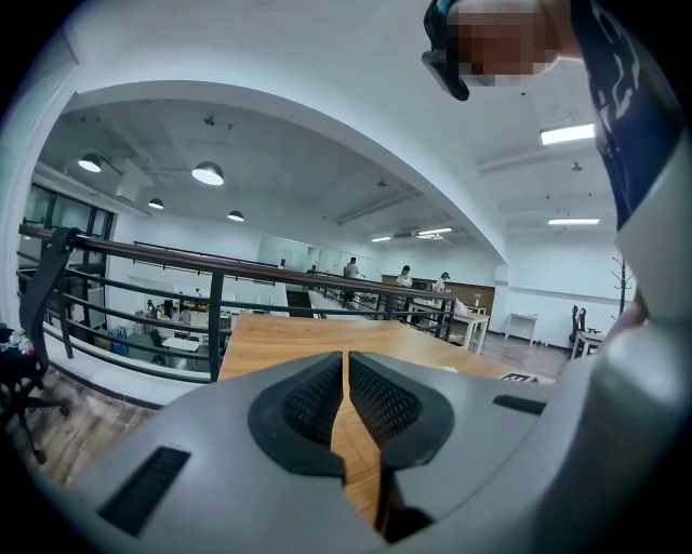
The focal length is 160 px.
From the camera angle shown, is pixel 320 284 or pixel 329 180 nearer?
pixel 320 284

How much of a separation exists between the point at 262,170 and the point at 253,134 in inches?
50.41

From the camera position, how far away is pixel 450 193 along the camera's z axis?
5.564 feet

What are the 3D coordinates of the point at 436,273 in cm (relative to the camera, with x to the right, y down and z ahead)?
(312.6, -4.1, 515.8)

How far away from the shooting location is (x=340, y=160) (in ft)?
10.485

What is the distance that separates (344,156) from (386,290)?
3.184 m

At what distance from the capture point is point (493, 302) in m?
3.977

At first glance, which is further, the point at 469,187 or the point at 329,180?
the point at 329,180

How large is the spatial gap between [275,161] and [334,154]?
1.499 meters

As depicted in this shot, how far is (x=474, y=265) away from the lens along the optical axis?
4.469m

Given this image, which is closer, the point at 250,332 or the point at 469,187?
the point at 250,332

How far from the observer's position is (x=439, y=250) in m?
5.173

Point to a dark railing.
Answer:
[142,254]

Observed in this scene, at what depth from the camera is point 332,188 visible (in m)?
4.376

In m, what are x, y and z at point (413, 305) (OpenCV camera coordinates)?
(1.229, 0.559, 2.763)

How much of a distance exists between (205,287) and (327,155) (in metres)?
5.673

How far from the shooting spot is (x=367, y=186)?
4064 millimetres

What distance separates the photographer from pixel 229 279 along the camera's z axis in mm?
5389
